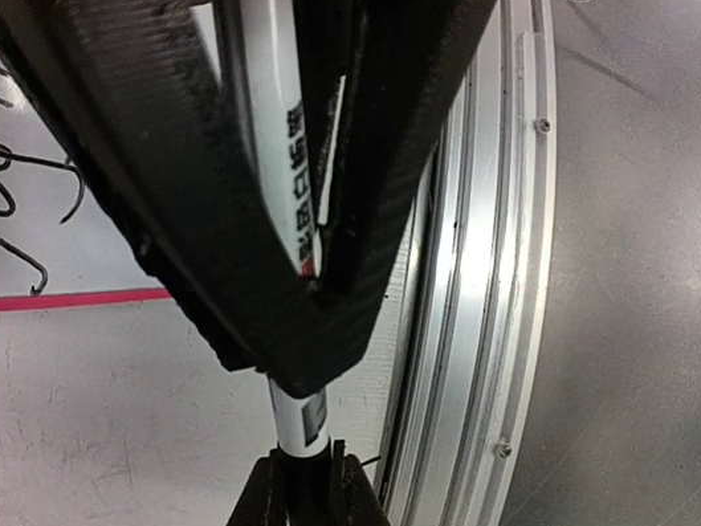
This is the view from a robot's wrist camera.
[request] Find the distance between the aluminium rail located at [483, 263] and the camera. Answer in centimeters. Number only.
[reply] 31.1
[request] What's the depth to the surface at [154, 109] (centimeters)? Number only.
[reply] 3.1
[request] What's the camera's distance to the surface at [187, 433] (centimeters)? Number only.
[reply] 29.8
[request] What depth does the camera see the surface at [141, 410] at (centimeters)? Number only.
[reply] 29.5
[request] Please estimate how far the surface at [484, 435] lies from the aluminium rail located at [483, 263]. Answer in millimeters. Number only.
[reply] 126
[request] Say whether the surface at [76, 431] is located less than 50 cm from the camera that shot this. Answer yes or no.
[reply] Yes
